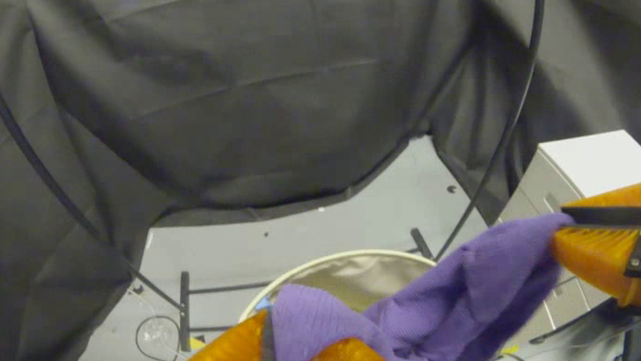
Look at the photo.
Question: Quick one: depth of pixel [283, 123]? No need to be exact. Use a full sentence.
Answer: From the lens, pixel [283, 123] is about 0.98 metres away.

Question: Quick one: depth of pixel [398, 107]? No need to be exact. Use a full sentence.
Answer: From the lens, pixel [398, 107] is about 1.10 metres away.

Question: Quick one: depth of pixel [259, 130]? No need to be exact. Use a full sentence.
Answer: From the lens, pixel [259, 130] is about 0.97 metres away.

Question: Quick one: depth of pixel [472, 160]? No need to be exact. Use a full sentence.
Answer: From the lens, pixel [472, 160] is about 1.25 metres away.

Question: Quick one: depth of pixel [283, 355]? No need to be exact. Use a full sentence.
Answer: From the lens, pixel [283, 355] is about 0.09 metres away.

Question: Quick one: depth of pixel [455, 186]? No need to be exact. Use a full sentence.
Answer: From the lens, pixel [455, 186] is about 1.28 metres away.

